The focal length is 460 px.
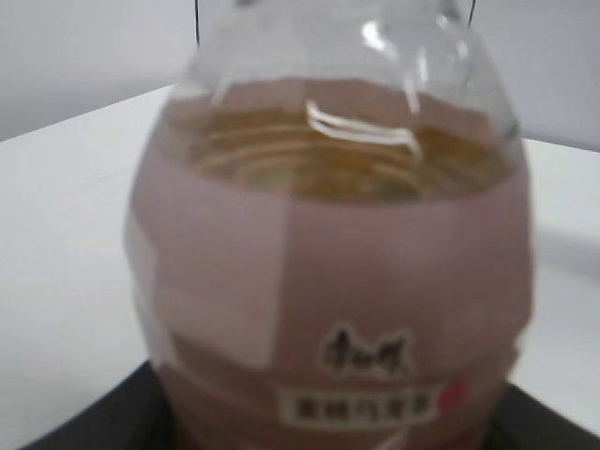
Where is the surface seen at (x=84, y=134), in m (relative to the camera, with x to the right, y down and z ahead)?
(-0.231, -0.081, 0.499)

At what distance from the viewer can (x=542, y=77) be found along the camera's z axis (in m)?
0.520

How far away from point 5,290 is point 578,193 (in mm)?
470

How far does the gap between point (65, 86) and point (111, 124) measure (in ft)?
0.405

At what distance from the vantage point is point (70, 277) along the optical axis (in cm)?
30.2

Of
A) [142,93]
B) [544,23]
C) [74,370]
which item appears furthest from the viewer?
[142,93]

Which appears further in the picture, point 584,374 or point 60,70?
point 60,70

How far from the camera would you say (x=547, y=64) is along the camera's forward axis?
1.679ft

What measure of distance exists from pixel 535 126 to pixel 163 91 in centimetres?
47.9

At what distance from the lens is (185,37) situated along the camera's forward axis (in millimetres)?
717

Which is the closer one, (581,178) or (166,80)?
(581,178)

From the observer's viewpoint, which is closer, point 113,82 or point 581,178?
point 581,178

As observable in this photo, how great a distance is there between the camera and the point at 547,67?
20.18 inches

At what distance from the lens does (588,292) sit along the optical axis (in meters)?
0.310

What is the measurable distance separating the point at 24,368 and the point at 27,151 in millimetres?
286

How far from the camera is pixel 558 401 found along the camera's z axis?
23.5 centimetres

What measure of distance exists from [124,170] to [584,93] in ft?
1.594

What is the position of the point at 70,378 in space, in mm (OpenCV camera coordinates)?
(-116, 85, 236)

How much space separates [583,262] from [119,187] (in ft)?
1.232

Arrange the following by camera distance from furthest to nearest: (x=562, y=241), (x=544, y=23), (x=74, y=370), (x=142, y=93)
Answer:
(x=142, y=93), (x=544, y=23), (x=562, y=241), (x=74, y=370)

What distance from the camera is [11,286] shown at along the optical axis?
29.1 cm

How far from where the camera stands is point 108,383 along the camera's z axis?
0.234 metres

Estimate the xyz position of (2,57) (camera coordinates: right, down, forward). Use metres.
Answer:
(-0.335, -0.171, 0.523)
